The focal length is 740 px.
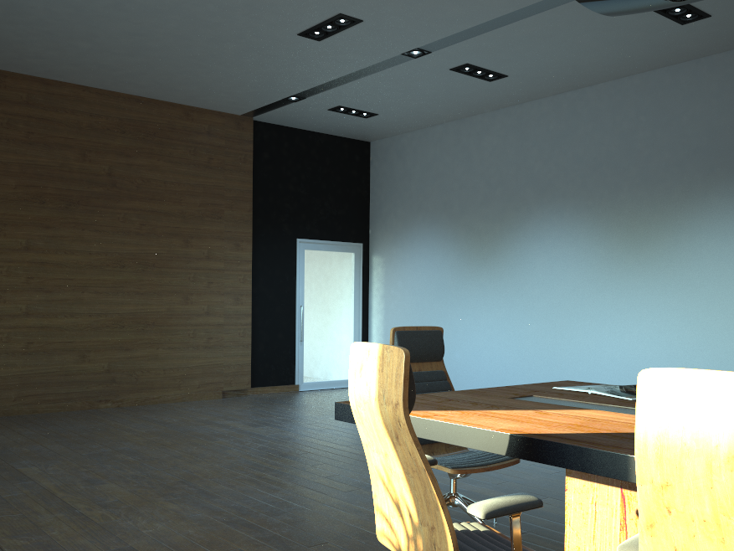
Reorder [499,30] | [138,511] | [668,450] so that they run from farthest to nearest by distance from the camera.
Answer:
1. [499,30]
2. [138,511]
3. [668,450]

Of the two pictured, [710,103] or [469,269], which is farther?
[469,269]

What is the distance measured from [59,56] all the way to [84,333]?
3012mm

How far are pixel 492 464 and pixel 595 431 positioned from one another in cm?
129

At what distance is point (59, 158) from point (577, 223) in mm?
5884

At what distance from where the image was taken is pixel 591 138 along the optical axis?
27.7ft

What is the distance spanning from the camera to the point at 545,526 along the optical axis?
4166 millimetres

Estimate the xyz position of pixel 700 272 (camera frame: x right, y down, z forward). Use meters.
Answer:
(3.29, -0.02, 7.44)

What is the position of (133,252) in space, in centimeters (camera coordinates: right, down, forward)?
(-279, -27, 882)

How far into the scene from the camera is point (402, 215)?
10798mm

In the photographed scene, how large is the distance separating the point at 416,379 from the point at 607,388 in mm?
1031

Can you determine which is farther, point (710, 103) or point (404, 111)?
point (404, 111)

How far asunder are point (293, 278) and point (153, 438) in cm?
413

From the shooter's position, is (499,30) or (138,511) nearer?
(138,511)

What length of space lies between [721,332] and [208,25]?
18.4 ft

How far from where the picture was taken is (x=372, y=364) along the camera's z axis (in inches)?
92.5

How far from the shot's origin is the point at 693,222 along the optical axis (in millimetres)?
7515

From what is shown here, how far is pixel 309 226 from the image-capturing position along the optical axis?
10625 millimetres

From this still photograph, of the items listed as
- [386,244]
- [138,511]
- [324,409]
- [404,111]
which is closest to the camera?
[138,511]

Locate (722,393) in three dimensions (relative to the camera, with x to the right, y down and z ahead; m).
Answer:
(0.70, 0.23, 1.46)

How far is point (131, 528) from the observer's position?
3972 millimetres

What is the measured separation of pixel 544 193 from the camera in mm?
8908

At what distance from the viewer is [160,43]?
713 centimetres
